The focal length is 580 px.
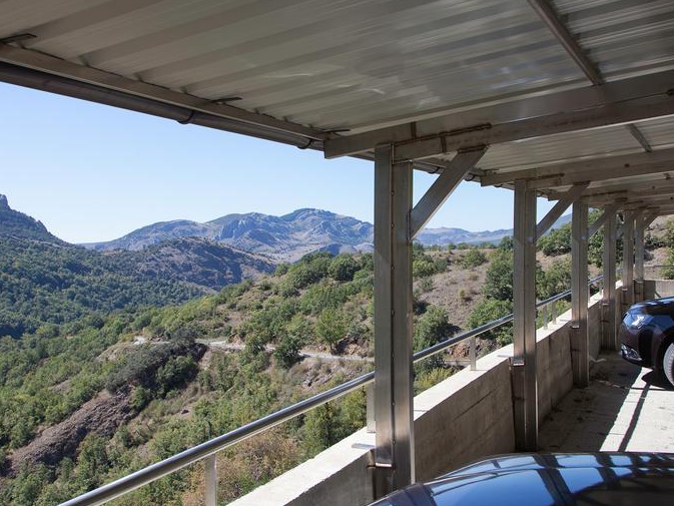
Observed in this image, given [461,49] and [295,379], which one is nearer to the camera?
[461,49]

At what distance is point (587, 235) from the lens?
8105 millimetres

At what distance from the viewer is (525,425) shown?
5.79m

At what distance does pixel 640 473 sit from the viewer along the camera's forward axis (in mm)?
1640

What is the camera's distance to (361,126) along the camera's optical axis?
3.57 meters

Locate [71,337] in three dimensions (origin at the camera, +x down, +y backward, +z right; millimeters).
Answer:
(6355, -45640, -19944)

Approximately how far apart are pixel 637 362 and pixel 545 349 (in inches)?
53.8

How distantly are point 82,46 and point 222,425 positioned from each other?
1227 inches

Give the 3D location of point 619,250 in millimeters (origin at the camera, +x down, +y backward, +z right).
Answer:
(-125, -33880, 17097)

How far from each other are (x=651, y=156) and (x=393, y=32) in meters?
4.07

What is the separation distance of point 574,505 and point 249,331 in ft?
145

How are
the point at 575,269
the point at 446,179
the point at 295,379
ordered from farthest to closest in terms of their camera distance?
the point at 295,379 > the point at 575,269 > the point at 446,179

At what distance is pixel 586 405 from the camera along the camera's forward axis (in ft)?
22.7

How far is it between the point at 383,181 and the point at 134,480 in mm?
2228

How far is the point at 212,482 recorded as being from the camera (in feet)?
8.50

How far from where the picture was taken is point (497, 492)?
1677mm

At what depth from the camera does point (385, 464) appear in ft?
12.0

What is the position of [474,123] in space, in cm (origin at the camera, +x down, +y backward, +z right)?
(-76, -335, 81)

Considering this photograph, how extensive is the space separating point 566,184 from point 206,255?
68.3 m

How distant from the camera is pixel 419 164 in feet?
14.1

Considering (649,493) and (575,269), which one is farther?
(575,269)

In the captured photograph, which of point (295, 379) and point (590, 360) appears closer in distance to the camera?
point (590, 360)

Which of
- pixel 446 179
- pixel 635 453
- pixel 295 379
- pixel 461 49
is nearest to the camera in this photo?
pixel 635 453
